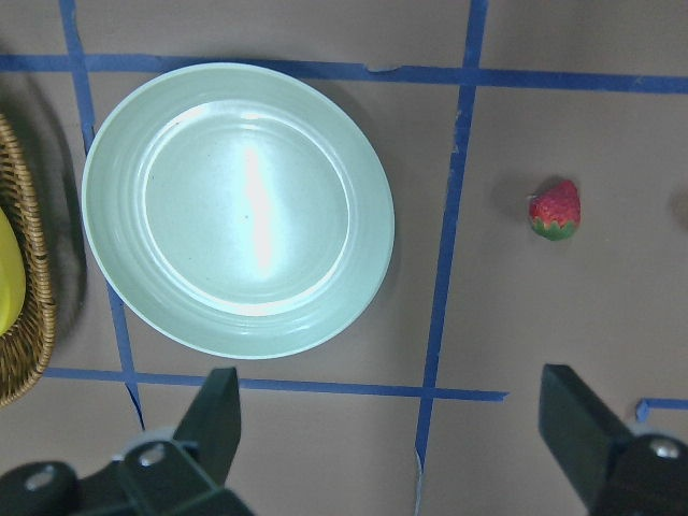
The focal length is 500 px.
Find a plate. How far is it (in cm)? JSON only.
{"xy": [238, 206], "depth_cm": 33.2}
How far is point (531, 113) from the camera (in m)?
0.31
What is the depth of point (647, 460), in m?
0.10
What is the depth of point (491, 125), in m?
0.31
